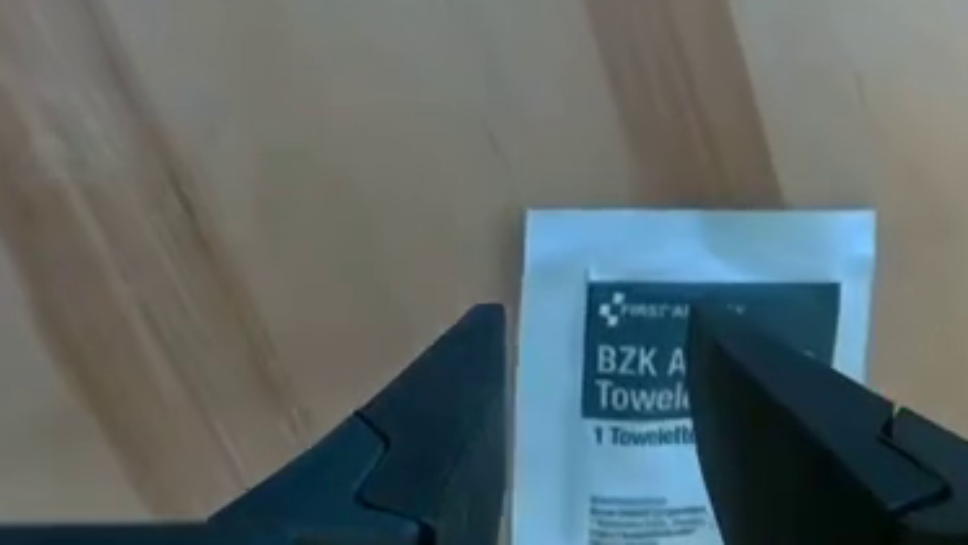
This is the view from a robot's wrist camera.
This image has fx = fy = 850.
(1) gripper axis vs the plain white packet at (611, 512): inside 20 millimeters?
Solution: No.
